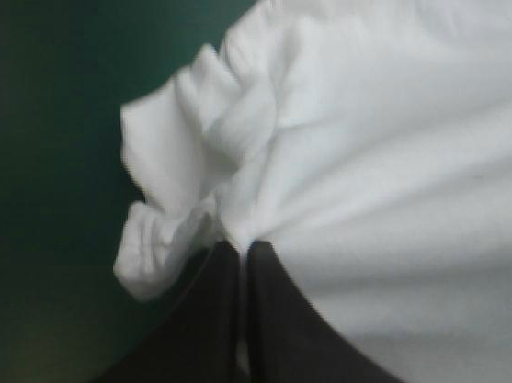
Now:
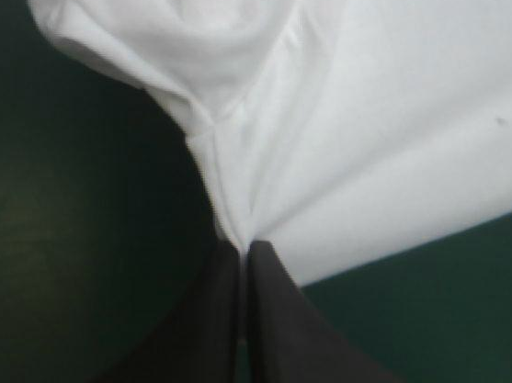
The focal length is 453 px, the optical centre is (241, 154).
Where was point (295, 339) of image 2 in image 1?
on the gripper
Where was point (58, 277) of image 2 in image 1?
out of view
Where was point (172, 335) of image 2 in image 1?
on the gripper
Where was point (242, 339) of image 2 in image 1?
on the gripper
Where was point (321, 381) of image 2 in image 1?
on the gripper
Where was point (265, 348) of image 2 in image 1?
on the gripper
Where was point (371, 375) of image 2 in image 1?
on the gripper
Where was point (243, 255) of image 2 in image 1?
on the gripper
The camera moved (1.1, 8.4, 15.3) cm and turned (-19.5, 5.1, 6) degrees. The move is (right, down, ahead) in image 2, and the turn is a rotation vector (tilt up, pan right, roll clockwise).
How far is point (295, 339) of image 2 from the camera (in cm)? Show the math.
Same point in image 1: it moves with the camera, so can't triangulate
Estimated depth ≈ 7.4 cm
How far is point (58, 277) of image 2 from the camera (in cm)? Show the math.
Same point in image 1: out of view, so can't triangulate
Estimated depth ≈ 16.0 cm
